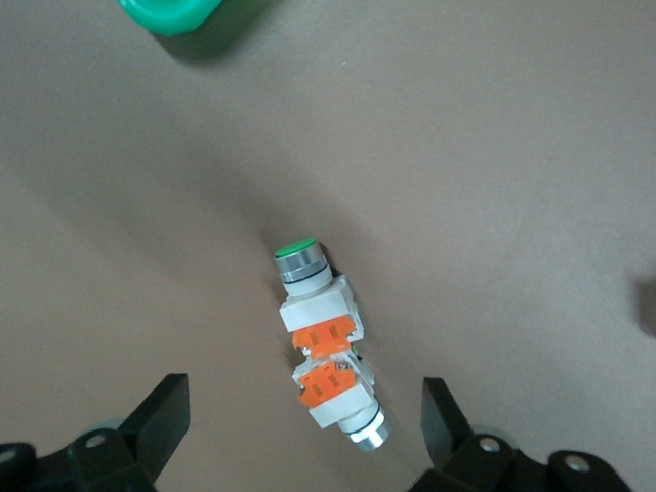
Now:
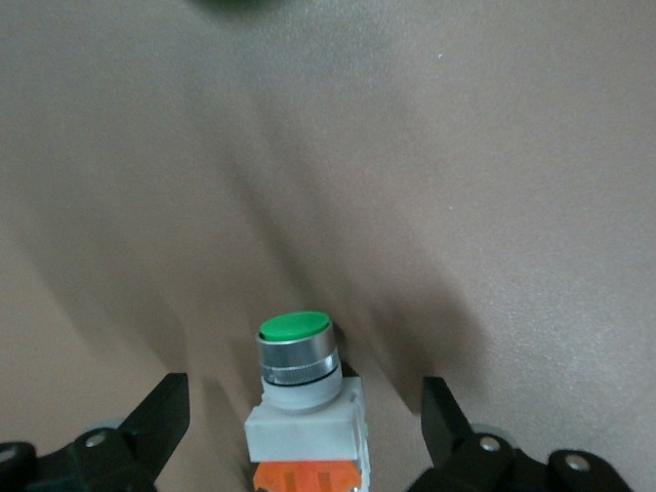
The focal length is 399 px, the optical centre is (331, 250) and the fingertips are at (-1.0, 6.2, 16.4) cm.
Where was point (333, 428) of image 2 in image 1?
[331, 298]
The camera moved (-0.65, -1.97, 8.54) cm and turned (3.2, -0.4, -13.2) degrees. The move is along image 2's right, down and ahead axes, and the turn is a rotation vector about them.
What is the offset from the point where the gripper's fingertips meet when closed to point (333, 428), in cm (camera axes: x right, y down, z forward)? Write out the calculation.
In image 1: (331, 298)
Lens distortion: small
Without the rotation = (331, 298) rotated by (-3.2, 0.4, 13.2) degrees = (320, 320)
Parallax in y = 320 - 428 = -108 px
Pixels from centre = 320 - 250 = 70 px
Depth = (focal length · move down - pixels from centre · move ahead) / parallax = (399 · (-1.97) - 70 · 8.54) / (-108) = (-786.03 - 597.8) / (-108) = -1383.83 / (-108) = 12.8 cm
Right of the camera = (x - centre x) · depth / focal length = (333 - 331) · 12.8 / 399 = 0.1 cm
Down from the camera = (y - centre y) · depth / focal length = (428 - 250) · 12.8 / 399 = 5.7 cm
Offset = (right, down, depth) - fingertips = (0.1, 5.7, 12.8) - (-1.0, 6.2, 16.4) = (1.1, -0.5, -3.6) cm
Between the fingers? maybe
